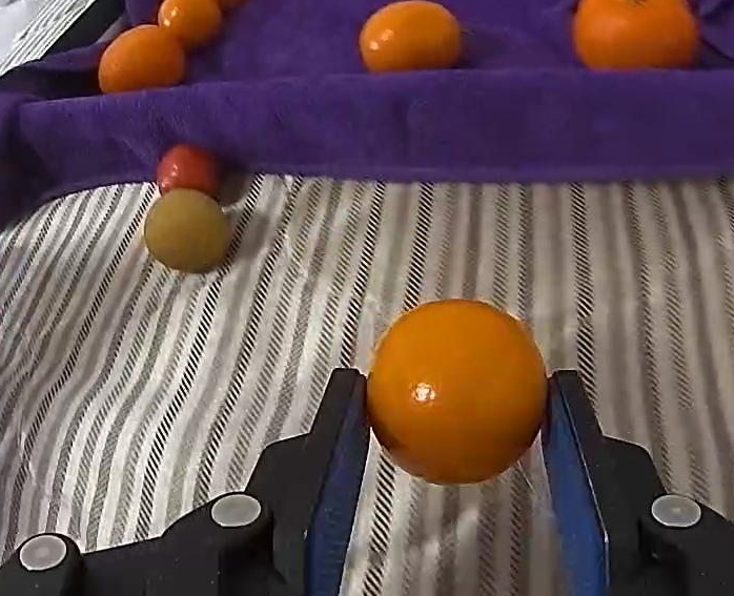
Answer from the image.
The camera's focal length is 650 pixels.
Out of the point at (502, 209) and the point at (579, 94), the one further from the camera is the point at (502, 209).
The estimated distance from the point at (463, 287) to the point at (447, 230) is 2.3 centimeters.
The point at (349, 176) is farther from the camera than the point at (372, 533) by 6.8 centimeters.
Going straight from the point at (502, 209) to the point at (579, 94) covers 4.3 centimeters.
